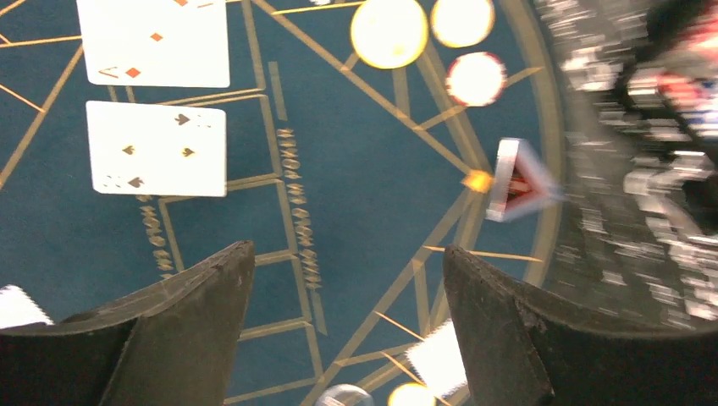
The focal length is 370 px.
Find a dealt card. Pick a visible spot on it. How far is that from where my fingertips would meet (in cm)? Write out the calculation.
Where the fingertips would meet: pixel (346, 250), depth ≈ 14.9 cm
Dealt card: pixel (156, 42), depth ≈ 23.8 cm
Forward = object depth - fingertip depth = 23.8 - 14.9 = 8.9 cm
Right of the fingertips ≈ -12.6 cm
Down from the fingertips ≈ -12.5 cm
Total distance = √(forward² + right² + down²) = √(8.9² + (-12.6)² + (-12.5)²) = 19.9 cm
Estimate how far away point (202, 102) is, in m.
0.25
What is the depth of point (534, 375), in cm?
7.6
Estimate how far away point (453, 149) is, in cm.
29.2
